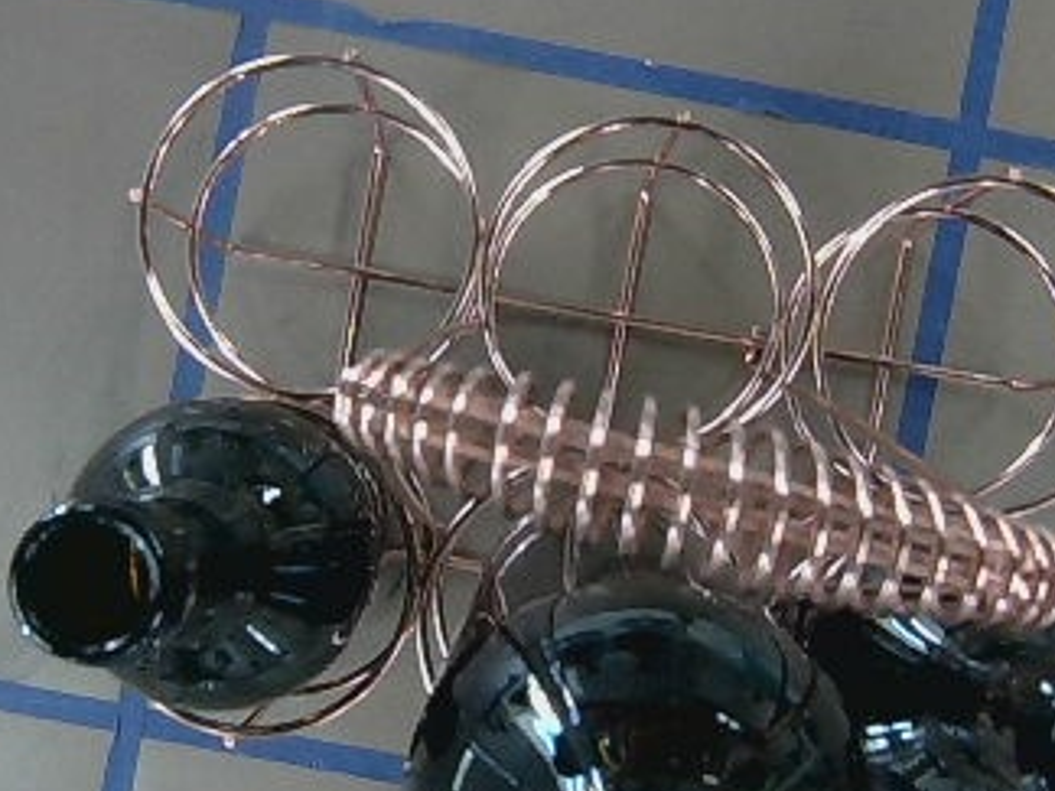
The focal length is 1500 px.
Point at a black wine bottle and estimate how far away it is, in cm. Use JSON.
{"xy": [206, 564], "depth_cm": 26.4}
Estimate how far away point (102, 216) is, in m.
0.494
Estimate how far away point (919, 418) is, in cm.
49.7
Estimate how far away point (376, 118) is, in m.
0.485
